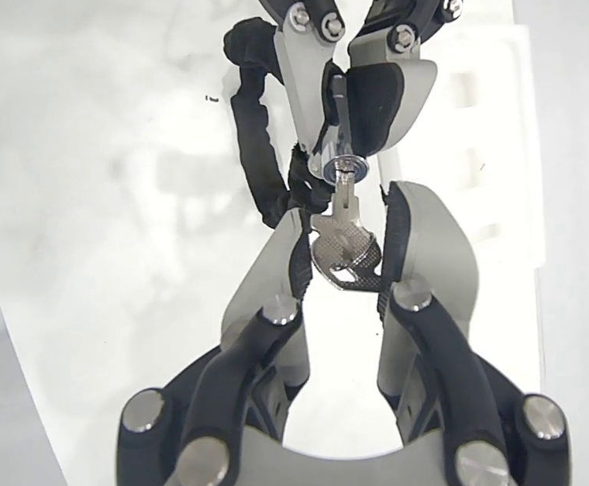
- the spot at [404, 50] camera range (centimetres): 13.2
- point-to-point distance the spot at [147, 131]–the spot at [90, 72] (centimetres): 6.6
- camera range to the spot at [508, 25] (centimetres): 38.1
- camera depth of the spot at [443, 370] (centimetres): 7.1
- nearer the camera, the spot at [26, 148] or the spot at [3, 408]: spot at [26, 148]
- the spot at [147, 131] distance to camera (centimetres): 35.4
